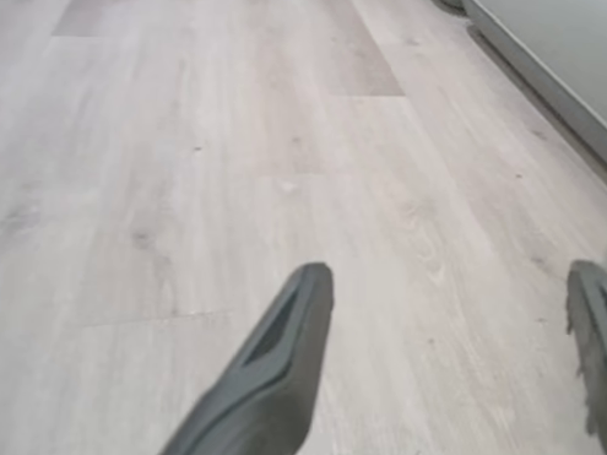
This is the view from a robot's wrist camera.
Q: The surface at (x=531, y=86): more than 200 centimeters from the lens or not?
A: No
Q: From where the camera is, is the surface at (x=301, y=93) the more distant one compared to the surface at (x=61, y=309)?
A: Yes
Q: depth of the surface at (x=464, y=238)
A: 90.3 centimeters
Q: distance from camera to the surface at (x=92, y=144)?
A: 111.2 centimeters
